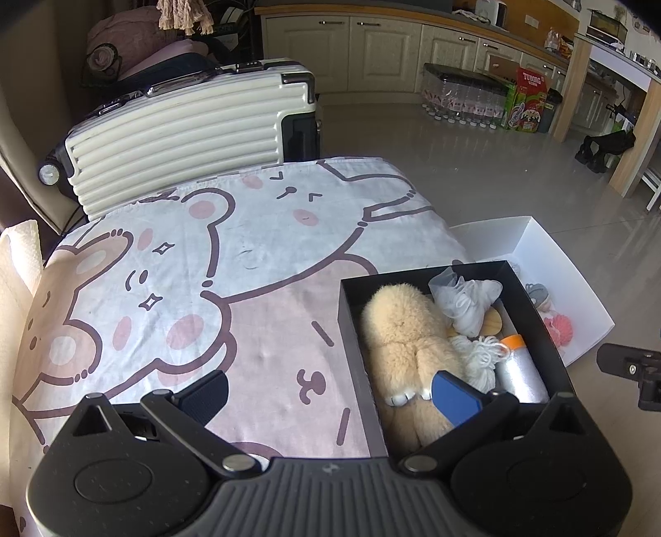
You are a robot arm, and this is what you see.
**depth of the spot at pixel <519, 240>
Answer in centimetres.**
Approximately 61.3 cm

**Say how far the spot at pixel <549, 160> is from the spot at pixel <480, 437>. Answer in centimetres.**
Approximately 156.4 cm

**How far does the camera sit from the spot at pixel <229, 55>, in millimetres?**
Approximately 756 mm

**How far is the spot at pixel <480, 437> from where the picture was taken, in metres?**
Approximately 0.068 m

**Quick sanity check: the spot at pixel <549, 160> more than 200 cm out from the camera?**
No

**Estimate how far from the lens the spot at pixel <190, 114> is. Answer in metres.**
Approximately 0.400 m

